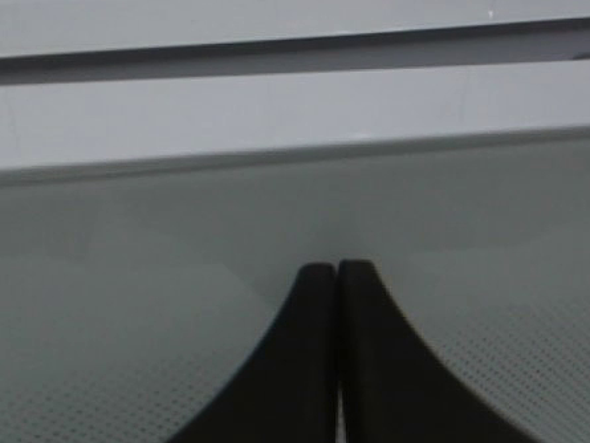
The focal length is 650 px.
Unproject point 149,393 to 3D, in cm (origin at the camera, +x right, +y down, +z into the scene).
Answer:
(-2.7, 3.2, 12.8)

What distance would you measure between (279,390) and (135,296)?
4.4cm

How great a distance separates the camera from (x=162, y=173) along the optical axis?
10.5 cm

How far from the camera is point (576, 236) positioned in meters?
0.13

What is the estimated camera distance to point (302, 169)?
10.9cm

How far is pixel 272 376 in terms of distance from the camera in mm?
84

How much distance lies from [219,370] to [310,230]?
34 millimetres

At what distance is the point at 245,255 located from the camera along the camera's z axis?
116mm

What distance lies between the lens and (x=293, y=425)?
7.3cm

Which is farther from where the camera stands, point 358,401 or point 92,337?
point 92,337

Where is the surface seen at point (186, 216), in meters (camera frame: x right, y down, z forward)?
(-0.018, -0.001, 0.110)

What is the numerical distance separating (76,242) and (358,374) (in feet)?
0.17

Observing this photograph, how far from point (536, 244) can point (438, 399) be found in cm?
6.1

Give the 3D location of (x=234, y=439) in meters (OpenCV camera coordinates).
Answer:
(-0.006, 0.022, 0.071)

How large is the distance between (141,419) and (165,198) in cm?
4.8

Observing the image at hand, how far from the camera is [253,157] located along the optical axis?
0.350 ft

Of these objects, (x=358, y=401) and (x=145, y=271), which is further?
(x=145, y=271)

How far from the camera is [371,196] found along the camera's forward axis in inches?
4.51

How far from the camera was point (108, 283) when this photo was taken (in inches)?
4.47

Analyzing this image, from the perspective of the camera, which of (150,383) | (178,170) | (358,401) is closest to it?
(358,401)

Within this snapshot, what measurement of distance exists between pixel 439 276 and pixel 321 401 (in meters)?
0.05

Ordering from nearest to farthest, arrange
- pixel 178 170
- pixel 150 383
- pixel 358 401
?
pixel 358 401 → pixel 178 170 → pixel 150 383

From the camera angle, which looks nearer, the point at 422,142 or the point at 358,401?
the point at 358,401
